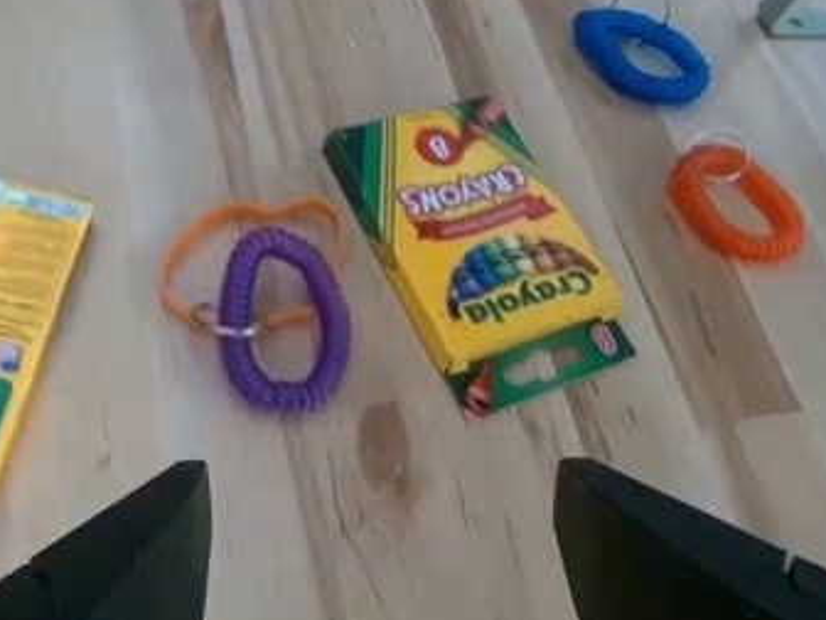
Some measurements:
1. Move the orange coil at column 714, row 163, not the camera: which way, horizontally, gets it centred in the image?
Left.
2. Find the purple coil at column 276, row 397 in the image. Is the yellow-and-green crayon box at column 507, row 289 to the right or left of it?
Right.
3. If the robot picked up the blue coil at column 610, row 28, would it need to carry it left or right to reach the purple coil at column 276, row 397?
Left.
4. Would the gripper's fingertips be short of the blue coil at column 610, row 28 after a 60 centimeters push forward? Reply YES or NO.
NO.
